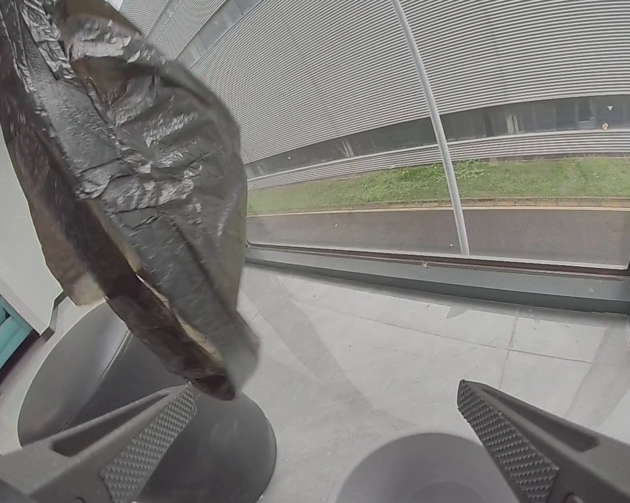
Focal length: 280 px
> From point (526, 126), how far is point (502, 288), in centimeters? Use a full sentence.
A straight line from point (526, 126) to point (502, 288) would be 36.9 cm long.
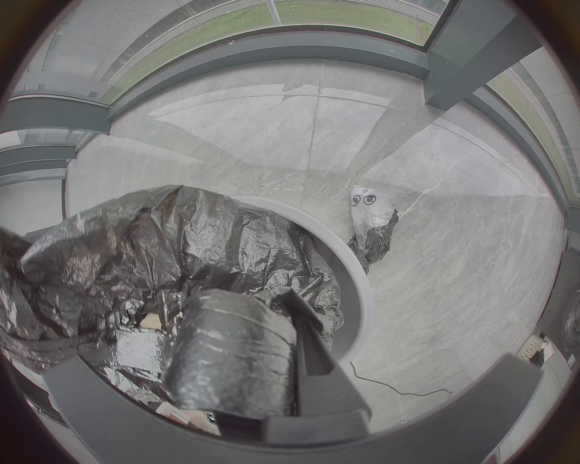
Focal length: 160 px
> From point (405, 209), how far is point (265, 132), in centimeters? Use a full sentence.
A straight line from point (405, 209) to point (265, 132) would be 37.6 cm long.
